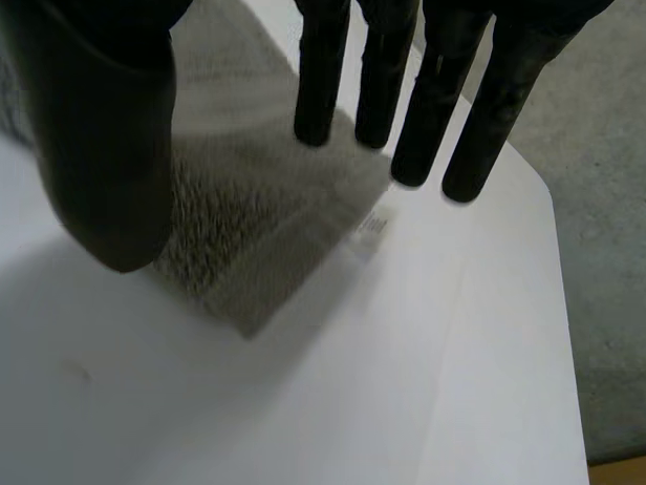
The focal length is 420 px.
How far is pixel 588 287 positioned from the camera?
2.344ft

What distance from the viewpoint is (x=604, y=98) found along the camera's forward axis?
57.3 centimetres

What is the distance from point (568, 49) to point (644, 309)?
0.45 meters

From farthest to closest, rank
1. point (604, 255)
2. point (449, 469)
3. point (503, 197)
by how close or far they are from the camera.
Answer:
1. point (604, 255)
2. point (503, 197)
3. point (449, 469)

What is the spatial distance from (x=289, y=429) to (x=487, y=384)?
177 mm

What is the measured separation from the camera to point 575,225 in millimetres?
672

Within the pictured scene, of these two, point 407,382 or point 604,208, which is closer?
point 407,382

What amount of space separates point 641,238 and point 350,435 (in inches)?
25.55

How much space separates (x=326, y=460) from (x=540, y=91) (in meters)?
0.60

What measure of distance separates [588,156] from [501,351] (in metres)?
0.43

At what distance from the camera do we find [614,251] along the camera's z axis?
0.67 m

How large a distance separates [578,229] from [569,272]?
0.284 ft

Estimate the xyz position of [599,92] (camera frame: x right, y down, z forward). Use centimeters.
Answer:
(38.5, -20.8, 57.3)

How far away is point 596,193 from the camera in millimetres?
636

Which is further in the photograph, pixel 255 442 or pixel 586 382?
pixel 586 382

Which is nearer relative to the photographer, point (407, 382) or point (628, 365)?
point (407, 382)

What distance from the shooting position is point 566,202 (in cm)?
66.0

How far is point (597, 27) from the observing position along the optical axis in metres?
0.54

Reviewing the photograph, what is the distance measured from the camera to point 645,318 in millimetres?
701

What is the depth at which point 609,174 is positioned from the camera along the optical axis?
616mm

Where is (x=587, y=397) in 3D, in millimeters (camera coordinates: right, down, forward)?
(531, 310, 831)

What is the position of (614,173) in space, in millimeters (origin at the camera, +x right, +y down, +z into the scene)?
(432, -102, 613)

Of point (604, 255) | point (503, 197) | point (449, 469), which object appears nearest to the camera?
point (449, 469)
